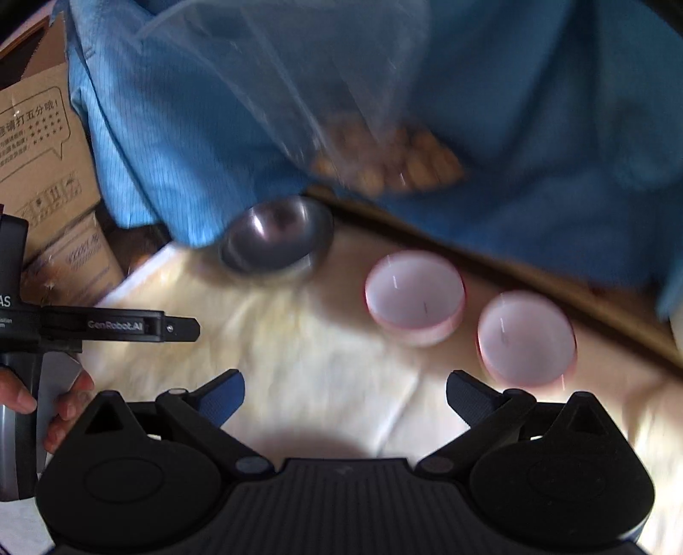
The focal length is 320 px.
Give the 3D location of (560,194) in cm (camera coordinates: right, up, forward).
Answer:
(18.2, 8.6, 21.3)

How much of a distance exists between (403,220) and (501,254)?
9.1cm

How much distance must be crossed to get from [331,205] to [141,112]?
0.251m

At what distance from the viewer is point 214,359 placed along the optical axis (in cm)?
29.6

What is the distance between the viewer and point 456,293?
0.261 meters

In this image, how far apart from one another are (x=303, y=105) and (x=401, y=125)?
0.367 feet

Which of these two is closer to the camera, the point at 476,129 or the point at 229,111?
the point at 476,129

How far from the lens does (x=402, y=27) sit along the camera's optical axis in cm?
10.9

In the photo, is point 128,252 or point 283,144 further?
point 128,252

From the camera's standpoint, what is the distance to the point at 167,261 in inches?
14.52

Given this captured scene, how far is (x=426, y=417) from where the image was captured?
0.228 m

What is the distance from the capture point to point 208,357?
29.8cm

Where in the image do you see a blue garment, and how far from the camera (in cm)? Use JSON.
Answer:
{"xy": [179, 128], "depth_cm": 27.5}

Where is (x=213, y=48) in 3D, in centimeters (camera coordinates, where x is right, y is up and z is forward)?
(-9.6, 17.8, 16.1)

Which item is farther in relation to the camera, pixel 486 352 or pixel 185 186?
pixel 185 186

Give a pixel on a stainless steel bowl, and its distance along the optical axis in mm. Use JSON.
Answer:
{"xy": [278, 237], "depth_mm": 343}

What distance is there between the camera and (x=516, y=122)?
21.0cm

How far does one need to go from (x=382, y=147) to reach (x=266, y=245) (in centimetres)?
16.5

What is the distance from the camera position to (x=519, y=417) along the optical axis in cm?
7.1
